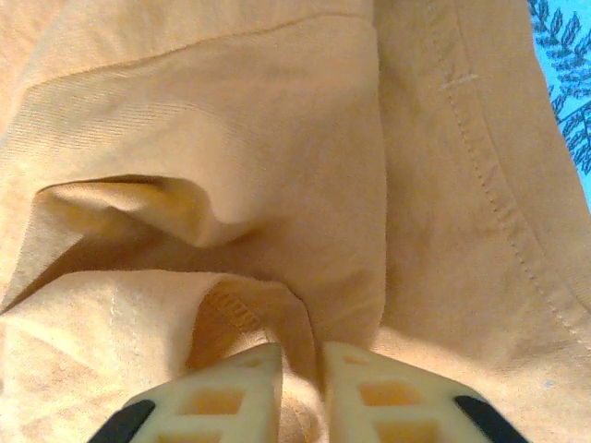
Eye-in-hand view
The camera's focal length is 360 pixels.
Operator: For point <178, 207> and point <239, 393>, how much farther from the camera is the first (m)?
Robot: 0.030
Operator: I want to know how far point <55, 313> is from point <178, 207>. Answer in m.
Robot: 0.043
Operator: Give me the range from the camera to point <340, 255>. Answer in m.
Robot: 0.098
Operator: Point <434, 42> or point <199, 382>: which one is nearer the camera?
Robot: point <199, 382>
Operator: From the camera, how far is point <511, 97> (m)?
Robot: 0.095
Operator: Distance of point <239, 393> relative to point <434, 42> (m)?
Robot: 0.097
